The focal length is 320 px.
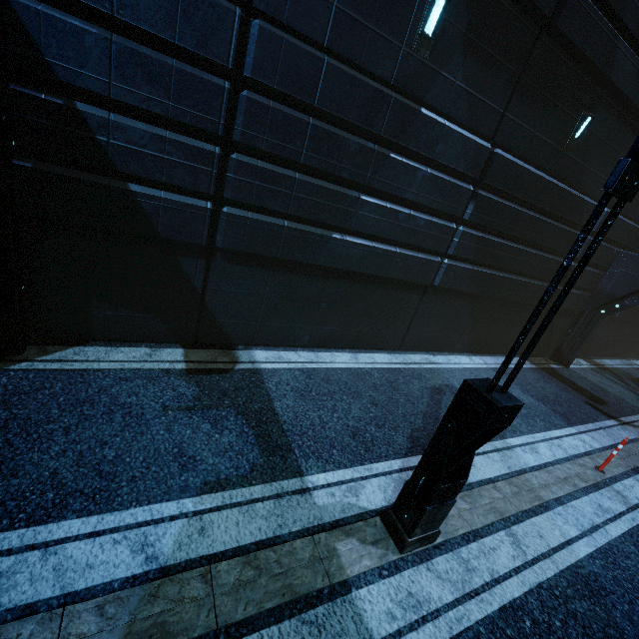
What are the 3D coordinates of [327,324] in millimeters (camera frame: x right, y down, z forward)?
(223, 144, 8398)

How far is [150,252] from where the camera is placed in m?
5.89

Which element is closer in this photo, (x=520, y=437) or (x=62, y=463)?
(x=62, y=463)

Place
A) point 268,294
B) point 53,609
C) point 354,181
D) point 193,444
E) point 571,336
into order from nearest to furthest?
point 53,609, point 193,444, point 354,181, point 268,294, point 571,336

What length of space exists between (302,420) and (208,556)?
2653mm

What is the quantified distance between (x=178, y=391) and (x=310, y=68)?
5994 mm

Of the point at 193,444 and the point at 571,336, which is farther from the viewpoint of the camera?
the point at 571,336

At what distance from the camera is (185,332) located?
6.91 m

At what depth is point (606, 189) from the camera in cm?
262

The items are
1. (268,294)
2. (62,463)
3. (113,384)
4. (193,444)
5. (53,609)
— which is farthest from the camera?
(268,294)

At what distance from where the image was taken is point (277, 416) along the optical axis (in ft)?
19.1

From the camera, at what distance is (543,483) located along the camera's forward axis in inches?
247

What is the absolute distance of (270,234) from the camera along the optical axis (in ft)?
21.1

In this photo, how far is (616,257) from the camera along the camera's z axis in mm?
12188

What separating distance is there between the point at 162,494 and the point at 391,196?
22.7 feet

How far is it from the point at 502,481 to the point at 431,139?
7037mm

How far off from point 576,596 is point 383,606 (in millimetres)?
2939

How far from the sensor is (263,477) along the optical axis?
182 inches

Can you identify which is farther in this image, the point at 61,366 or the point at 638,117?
the point at 638,117

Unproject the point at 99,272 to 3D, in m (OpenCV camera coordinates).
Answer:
(-3.94, -0.85, 5.71)

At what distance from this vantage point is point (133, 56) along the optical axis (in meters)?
4.46

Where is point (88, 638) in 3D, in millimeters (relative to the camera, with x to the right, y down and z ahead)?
(-1968, 2716, 2721)

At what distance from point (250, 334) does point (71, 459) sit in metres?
4.09
